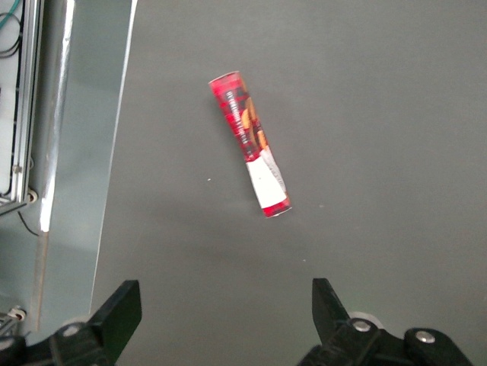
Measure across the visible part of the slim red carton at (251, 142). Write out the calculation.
Real size ≈ 21.2 cm
Edge pixels: (223, 75), (281, 213)
Size in pixels = sqrt((281 - 223)^2 + (213 - 75)^2) = 150 px
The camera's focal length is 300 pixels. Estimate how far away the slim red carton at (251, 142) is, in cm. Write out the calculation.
Depth = focal length * real size / size in pixels = 300 * 21.2 / 150 = 42.4 cm
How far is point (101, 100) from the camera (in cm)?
128.2
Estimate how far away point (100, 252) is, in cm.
57.8
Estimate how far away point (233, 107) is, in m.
0.403
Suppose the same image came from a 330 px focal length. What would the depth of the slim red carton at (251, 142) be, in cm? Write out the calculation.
Depth = focal length * real size / size in pixels = 330 * 21.2 / 150 = 46.6 cm
